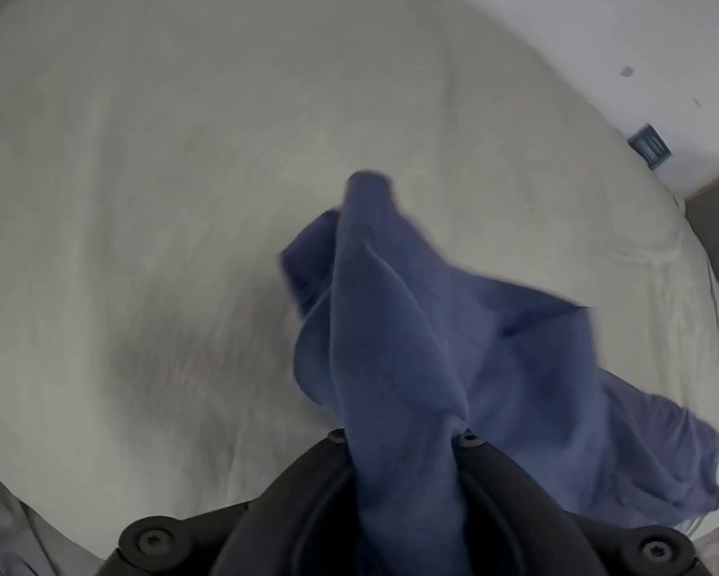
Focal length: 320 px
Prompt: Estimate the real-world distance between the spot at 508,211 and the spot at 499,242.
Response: 1.6 in.

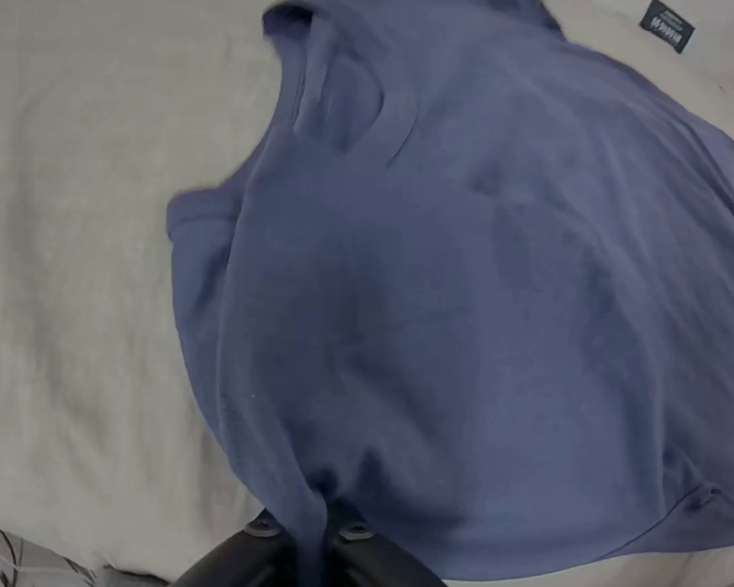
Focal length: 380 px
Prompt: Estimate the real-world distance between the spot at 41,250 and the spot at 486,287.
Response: 7.7 in.

